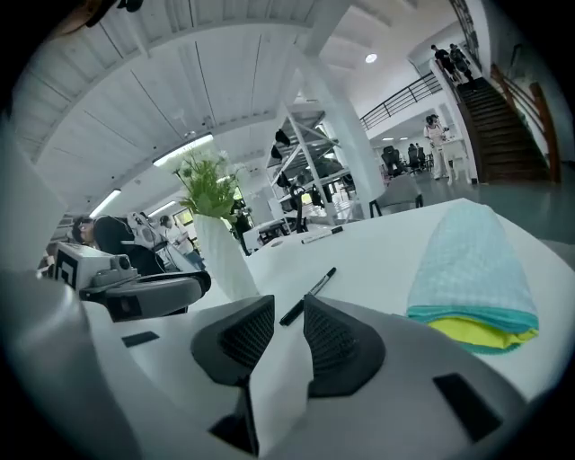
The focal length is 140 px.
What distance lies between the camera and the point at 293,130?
160.7 cm

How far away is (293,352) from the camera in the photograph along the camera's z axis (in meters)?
0.127

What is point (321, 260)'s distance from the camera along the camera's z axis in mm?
310

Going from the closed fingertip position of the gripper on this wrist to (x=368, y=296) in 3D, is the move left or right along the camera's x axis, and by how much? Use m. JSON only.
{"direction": "right", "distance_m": 0.117}

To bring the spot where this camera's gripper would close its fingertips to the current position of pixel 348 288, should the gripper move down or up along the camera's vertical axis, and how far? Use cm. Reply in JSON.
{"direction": "down", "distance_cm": 3.9}

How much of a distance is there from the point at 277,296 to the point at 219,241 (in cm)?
14.9

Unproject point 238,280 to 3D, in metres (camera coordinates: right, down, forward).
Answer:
(-0.094, 0.096, 0.241)

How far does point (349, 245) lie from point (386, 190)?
4.385ft

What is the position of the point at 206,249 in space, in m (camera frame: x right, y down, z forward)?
(-0.147, 0.035, 0.221)

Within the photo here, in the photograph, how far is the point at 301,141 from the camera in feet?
4.106

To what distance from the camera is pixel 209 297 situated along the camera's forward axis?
12.96 inches

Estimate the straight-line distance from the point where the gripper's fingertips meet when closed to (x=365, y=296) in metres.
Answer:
0.134

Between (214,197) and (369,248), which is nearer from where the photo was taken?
(214,197)

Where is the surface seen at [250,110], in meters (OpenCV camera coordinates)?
(-0.736, -2.310, 2.072)

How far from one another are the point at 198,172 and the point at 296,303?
286 millimetres

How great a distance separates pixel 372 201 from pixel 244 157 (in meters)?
4.110

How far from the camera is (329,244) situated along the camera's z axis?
37.7cm

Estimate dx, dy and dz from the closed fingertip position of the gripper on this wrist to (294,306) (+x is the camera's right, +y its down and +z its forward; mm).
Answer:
(16, 64, 84)

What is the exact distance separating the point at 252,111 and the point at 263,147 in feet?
5.993

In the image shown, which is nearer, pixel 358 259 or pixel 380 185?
pixel 358 259

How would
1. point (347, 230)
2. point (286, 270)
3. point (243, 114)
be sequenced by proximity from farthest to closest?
point (243, 114) → point (347, 230) → point (286, 270)

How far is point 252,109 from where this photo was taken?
2.068m

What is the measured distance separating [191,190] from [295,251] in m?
0.326

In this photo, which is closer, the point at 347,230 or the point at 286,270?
the point at 286,270

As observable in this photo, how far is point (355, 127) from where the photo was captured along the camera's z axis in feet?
3.792

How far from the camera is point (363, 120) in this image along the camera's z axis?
205.65 inches

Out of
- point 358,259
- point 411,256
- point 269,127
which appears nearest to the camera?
point 411,256
